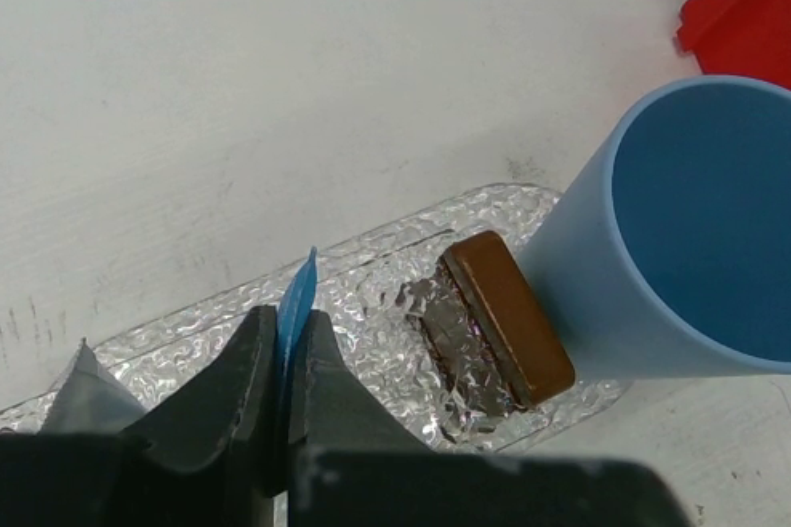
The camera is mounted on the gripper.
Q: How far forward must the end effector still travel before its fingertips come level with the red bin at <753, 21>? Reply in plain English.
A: Around 20.1 cm to go.
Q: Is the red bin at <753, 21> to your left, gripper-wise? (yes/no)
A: no
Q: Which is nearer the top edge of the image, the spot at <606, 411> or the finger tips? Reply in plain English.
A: The finger tips are nearer the top of the image than the spot at <606, 411>.
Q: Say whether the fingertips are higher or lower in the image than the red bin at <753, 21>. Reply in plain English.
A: In the image, the fingertips appear lower than the red bin at <753, 21>.
